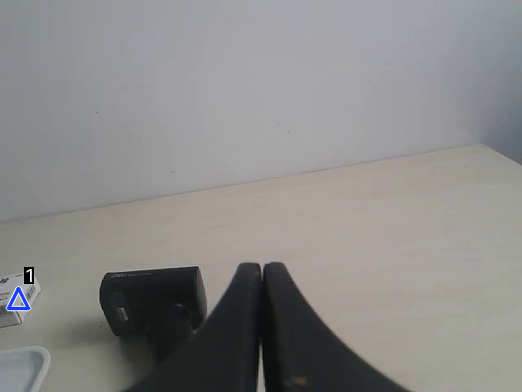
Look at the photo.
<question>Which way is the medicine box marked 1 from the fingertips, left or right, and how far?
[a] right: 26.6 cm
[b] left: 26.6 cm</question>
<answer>b</answer>
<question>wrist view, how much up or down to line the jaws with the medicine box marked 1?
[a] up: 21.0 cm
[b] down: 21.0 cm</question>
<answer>b</answer>
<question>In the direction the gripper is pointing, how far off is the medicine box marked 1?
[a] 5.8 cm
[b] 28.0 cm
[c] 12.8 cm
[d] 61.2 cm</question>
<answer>b</answer>
